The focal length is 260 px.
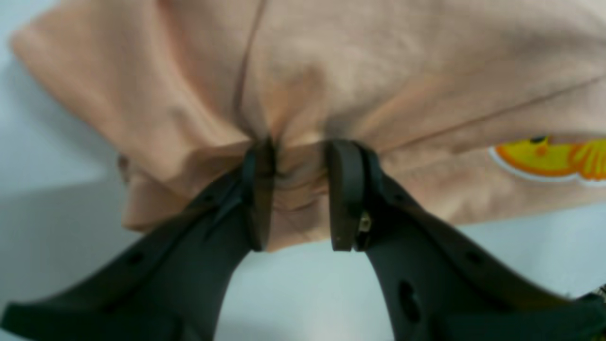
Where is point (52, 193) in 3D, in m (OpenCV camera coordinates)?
(-0.141, 0.011, 0.139)

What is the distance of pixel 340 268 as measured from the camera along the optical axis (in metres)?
0.15

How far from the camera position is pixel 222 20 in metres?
0.10

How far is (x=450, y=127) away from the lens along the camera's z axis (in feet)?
0.37

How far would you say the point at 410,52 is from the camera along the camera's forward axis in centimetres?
10.2

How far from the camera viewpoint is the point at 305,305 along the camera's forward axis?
0.525 feet

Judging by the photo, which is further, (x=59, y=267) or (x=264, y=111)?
(x=59, y=267)

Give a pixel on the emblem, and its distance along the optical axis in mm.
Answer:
[544, 156], 121 mm

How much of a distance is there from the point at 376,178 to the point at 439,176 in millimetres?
54

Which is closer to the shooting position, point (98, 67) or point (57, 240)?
point (98, 67)

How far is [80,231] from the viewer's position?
5.79 inches

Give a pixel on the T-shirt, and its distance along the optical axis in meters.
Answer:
[379,70], 0.103 meters

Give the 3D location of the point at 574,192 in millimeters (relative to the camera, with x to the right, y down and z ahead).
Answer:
(136, 10, 129)

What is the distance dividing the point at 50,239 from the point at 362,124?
19.2 centimetres

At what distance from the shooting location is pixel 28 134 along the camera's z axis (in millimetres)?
127

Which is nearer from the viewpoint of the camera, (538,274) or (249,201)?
(249,201)

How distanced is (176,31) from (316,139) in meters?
0.07

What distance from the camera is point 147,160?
10.9 cm

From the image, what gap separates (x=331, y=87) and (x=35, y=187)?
16.9cm
